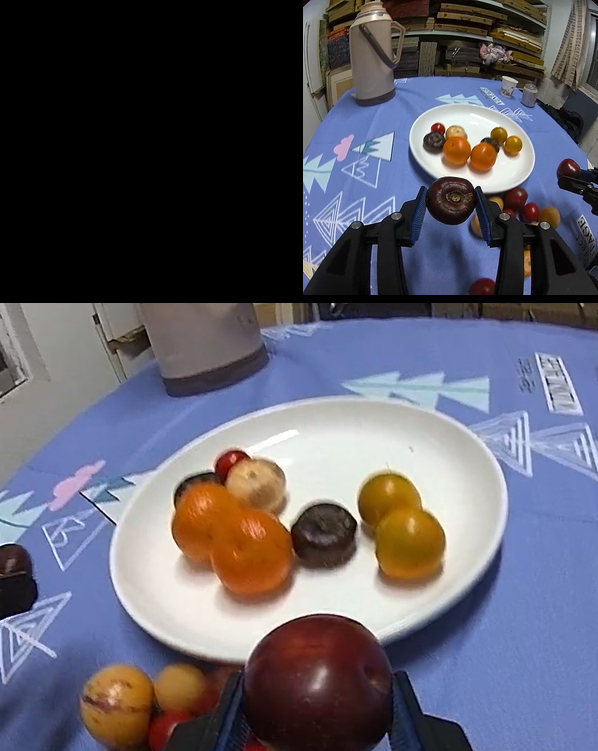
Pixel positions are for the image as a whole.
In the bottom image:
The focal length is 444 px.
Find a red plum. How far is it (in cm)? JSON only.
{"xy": [318, 689], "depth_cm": 9.7}
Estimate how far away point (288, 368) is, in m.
0.537
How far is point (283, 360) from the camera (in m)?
0.560
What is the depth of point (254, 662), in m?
0.108
